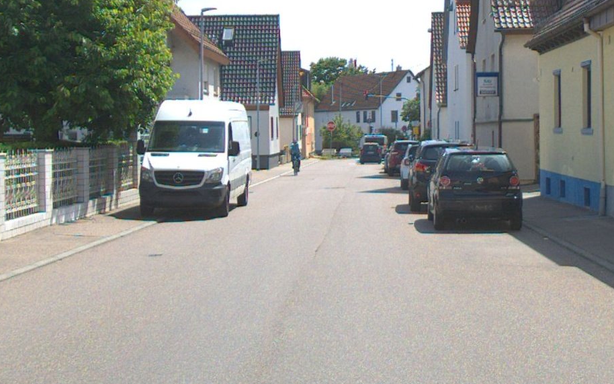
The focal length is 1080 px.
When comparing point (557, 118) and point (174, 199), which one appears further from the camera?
point (557, 118)

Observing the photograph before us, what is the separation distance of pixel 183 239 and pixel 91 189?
6.59 m

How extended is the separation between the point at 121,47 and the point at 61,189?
304 centimetres

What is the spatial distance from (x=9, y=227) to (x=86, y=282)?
245 inches

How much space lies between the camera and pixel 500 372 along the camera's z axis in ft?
24.1

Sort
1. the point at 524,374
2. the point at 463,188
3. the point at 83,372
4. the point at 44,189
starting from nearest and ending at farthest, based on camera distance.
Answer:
1. the point at 524,374
2. the point at 83,372
3. the point at 463,188
4. the point at 44,189

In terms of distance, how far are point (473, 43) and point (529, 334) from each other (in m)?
37.1

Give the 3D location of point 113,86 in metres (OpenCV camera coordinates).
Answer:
(-4.23, -2.21, 24.04)

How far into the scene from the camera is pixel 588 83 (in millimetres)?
23078

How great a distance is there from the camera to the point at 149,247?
17.5m

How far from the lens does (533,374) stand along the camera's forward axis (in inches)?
285

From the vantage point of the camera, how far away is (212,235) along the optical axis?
19154 mm

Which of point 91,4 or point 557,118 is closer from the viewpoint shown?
point 91,4

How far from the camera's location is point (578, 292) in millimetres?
11206

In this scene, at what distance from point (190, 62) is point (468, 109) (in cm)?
1303

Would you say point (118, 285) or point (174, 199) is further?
point (174, 199)

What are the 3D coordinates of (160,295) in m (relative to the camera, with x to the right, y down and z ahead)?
(-1.54, 1.03, 11.55)

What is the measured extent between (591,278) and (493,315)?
2933mm

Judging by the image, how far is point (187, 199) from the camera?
78.6ft

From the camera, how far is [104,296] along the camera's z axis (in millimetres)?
11680

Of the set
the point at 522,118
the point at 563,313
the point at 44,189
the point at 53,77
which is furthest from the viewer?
the point at 522,118

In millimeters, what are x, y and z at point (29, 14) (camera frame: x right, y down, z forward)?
(-5674, -3472, 22495)

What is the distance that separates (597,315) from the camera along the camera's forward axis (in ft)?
31.4
